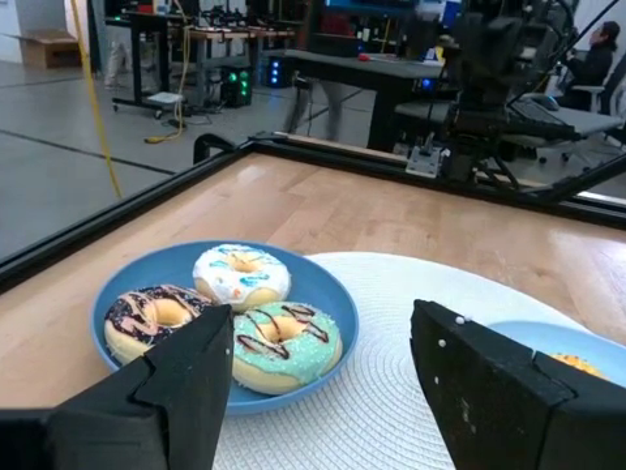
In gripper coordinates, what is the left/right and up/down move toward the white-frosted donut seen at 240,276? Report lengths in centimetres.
4.3 cm to the left and 9.2 cm down
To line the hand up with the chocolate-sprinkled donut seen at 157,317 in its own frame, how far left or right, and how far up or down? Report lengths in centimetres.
9.9 cm to the left and 10.1 cm down
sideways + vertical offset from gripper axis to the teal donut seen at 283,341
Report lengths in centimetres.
0.8 cm to the left and 11.0 cm down
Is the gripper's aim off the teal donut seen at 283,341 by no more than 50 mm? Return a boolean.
false
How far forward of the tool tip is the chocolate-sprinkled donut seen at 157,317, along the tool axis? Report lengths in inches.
approximately 6.7 in
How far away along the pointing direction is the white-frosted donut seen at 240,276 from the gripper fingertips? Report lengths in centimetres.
approximately 22.0 cm
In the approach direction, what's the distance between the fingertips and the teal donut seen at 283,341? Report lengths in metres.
approximately 0.153 m
